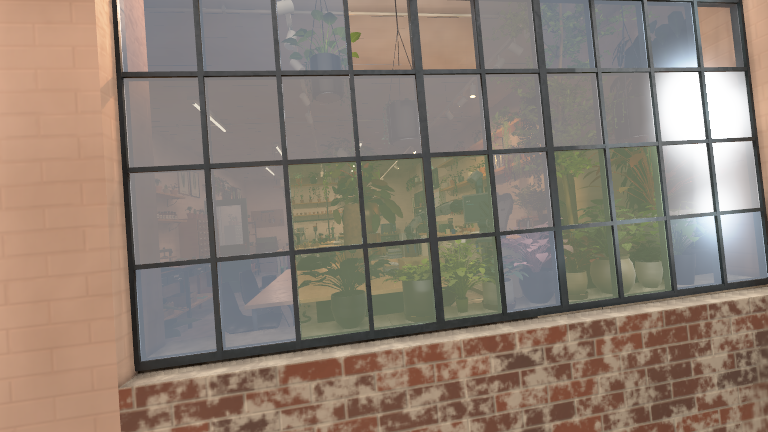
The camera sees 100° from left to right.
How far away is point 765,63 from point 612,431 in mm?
1844

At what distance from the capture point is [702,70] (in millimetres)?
1545

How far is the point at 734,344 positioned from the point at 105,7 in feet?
9.295

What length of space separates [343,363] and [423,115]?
100.5cm

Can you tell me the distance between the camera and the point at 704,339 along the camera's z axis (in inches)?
54.53

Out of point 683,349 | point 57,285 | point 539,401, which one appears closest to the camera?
point 57,285

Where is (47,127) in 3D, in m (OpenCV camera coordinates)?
(-1.086, -0.286, 1.039)

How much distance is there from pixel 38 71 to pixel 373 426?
163.7 centimetres

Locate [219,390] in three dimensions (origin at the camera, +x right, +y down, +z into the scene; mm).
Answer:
(-555, 589, 1086)

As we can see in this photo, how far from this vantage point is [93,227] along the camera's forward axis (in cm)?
104.8

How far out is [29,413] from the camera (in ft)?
3.285

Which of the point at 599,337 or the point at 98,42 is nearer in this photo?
the point at 98,42

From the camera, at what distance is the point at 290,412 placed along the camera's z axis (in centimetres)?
111.8

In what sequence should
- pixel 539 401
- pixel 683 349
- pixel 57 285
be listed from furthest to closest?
1. pixel 683 349
2. pixel 539 401
3. pixel 57 285

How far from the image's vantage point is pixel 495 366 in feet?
4.060

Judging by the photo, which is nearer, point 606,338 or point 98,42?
point 98,42

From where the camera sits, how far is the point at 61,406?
1.015 meters

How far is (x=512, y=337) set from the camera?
4.110ft

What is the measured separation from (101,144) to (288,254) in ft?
2.308

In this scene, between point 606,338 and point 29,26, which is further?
point 606,338

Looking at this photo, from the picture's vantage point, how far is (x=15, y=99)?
102.8cm

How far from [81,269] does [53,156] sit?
37.5cm

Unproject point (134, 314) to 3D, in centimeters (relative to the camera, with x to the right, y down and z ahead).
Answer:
(-88.0, 34.7, 113.5)
